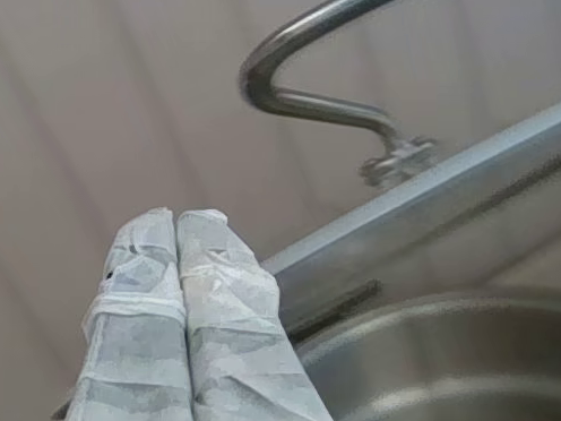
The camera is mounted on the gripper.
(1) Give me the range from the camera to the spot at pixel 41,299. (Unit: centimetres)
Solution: I'd say 51.1 cm.
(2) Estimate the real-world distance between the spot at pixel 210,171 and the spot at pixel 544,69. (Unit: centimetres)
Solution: Roughly 27.3 cm.
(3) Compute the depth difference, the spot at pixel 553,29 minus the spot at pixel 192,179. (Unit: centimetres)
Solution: by 8.7 cm
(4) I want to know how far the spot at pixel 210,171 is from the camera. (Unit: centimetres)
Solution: The spot at pixel 210,171 sits about 53.4 cm away.
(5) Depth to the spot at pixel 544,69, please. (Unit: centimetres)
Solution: Around 62.9 cm.
